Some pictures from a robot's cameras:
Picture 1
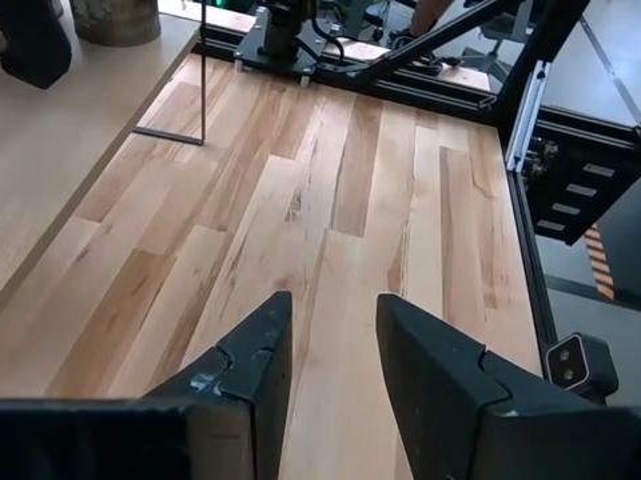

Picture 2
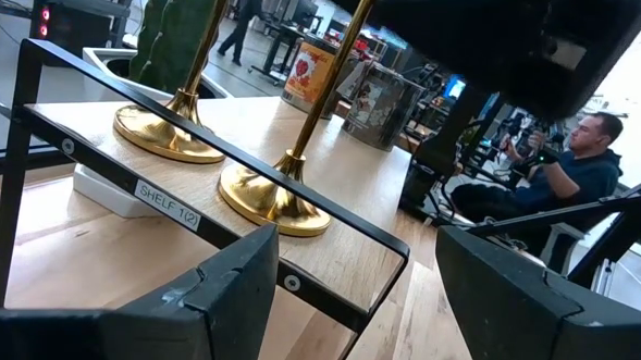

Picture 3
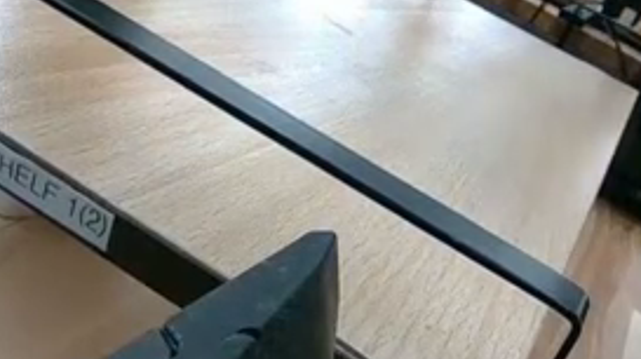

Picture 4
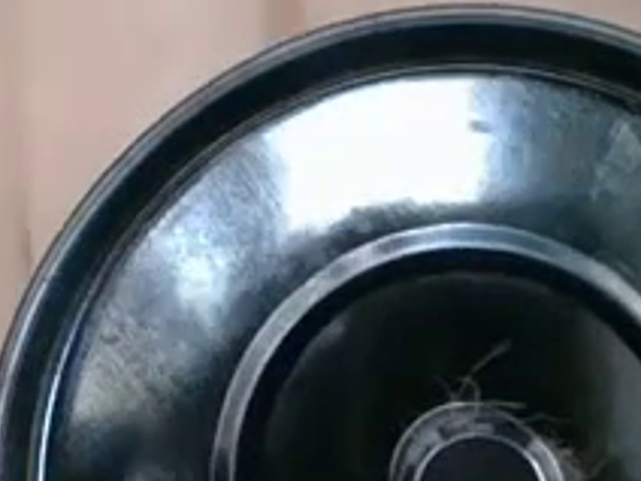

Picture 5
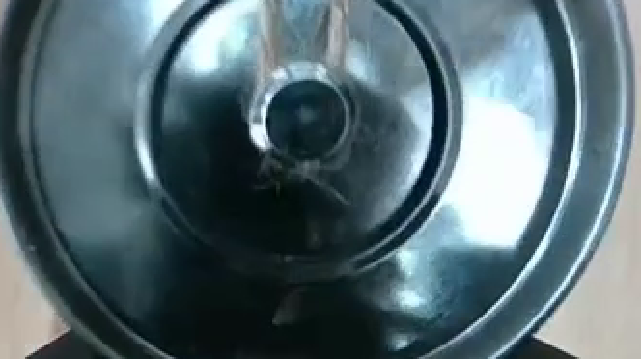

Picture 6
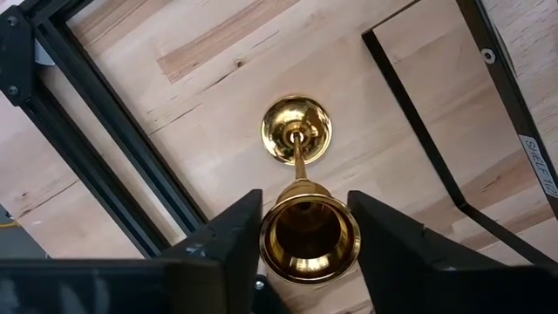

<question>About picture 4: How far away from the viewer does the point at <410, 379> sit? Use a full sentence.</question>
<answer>The estimated depth of the point at <410, 379> from the camera is 0.088 meters.</answer>
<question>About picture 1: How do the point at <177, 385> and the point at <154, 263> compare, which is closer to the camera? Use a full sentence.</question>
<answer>Measured from the camera, the closer of the point at <177, 385> and the point at <154, 263> is the point at <177, 385>.</answer>
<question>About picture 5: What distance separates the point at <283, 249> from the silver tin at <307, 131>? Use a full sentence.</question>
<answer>The 3D distance between the point at <283, 249> and the silver tin at <307, 131> comes to 0.014 meters.</answer>
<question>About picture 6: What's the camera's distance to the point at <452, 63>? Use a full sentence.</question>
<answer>From where the picture was taken, the point at <452, 63> is about 0.256 meters away.</answer>
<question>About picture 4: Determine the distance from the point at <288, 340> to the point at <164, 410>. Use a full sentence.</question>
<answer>The estimated distance from the point at <164, 410> to the point at <288, 340> is 0.013 meters.</answer>
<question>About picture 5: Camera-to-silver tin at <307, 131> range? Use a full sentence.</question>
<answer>The depth of the silver tin at <307, 131> is 0.073 meters.</answer>
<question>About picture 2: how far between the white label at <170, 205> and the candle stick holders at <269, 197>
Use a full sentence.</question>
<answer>The estimated distance from the candle stick holders at <269, 197> to the white label at <170, 205> is 0.048 meters.</answer>
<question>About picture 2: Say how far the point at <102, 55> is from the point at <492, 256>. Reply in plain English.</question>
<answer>Straight-line distance, the point at <102, 55> to the point at <492, 256>: 0.385 meters.</answer>
